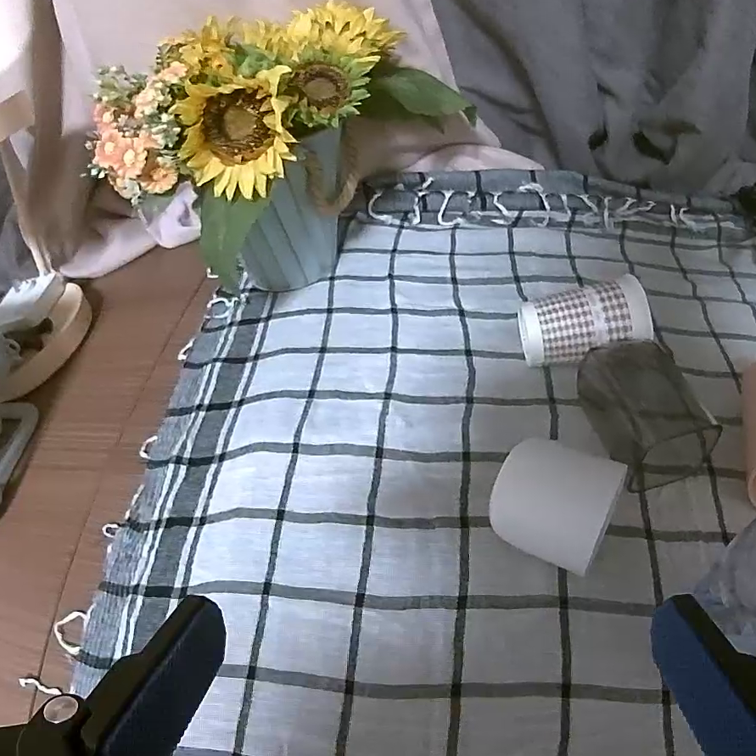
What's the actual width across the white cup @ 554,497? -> 66 mm
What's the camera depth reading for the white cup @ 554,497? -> 269 mm
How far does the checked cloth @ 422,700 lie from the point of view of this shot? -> 262 mm
